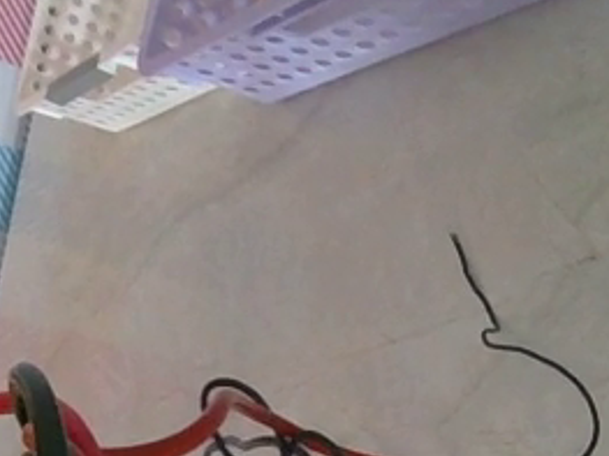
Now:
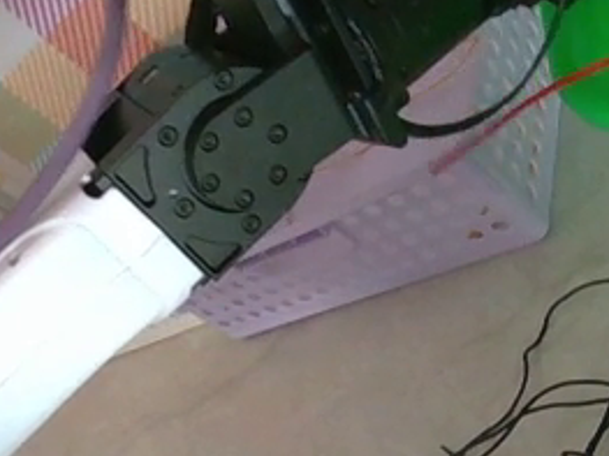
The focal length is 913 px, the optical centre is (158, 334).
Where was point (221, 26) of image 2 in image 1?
moved
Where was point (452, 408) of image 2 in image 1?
[538, 206]
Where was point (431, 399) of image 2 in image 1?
[510, 192]
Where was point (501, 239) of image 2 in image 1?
out of view
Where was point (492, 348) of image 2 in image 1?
[591, 120]
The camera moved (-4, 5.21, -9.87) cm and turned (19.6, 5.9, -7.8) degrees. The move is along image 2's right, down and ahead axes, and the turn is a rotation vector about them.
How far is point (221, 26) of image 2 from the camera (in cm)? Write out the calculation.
Same point in image 1: it moved, so can't triangulate
Estimated depth ≈ 31.9 cm
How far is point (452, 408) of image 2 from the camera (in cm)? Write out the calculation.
Same point in image 1: (538, 206)
Lens distortion: small
With the camera's turn undone = (538, 206) rotated by (-19.6, -5.9, 7.8) degrees = (430, 566)
Disparity in y = 566 − 408 = 158 px
Pixels from centre = 566 − 334 = 232 px
Depth = (focal length × move down − pixels from centre × move ahead) / disparity = (913 × 5.21 − 232 × (-9.87)) / 158 = (4756.73 − (-2289.84)) / 158 = 7046.57 / 158 = 44.6 cm
